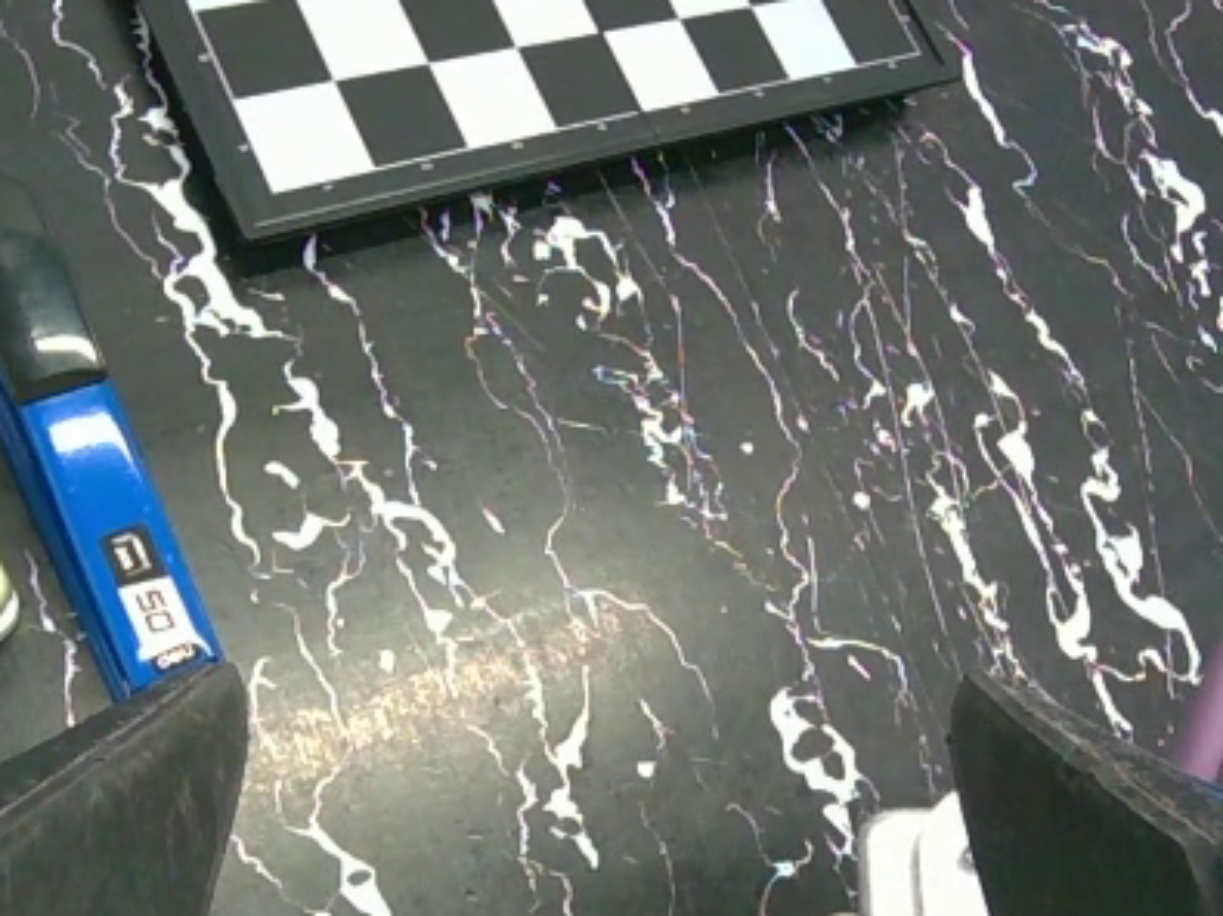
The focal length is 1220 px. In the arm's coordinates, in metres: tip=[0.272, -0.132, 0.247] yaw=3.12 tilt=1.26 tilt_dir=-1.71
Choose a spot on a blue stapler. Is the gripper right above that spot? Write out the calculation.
Blue stapler: at (20, 326)
Where the gripper would land: (326, 877)
Gap right in the image ≈ -0.100 m
Gap up in the image ≈ 0.131 m
Image right, in the arm's axes = (cos(yaw), sin(yaw)) = (cos(3.12), sin(3.12)) = (-1.000, 0.022)
Image up, in the arm's axes = (-sin(yaw), cos(yaw)) = (-0.022, -1.000)
Move = gap right × image right + gap up × image up = -0.100 × (-1.000, 0.022) + 0.131 × (-0.022, -1.000) = (0.097, -0.133) m
New position = tip + move = (0.272, -0.132) + (0.097, -0.133) = (0.369, -0.265) m
Distance to move = √(0.097² + (-0.133)²) = 0.165 m
Lined up (within 0.02 m)? 0.165 ≥ 0.02, so no
